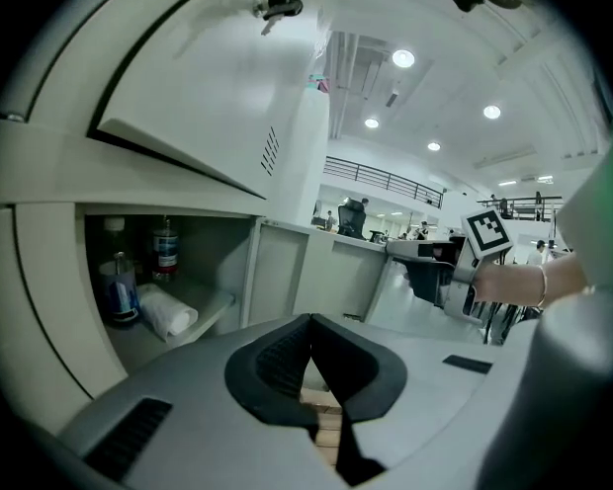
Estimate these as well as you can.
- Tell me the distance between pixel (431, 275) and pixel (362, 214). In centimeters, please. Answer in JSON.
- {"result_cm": 237}
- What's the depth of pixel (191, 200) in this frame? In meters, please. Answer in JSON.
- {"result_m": 0.10}
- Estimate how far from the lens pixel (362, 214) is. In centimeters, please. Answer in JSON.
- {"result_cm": 239}
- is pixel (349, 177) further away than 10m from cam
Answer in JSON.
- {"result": false}
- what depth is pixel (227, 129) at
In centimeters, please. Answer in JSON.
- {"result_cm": 10}
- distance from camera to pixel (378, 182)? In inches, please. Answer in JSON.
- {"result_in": 215}
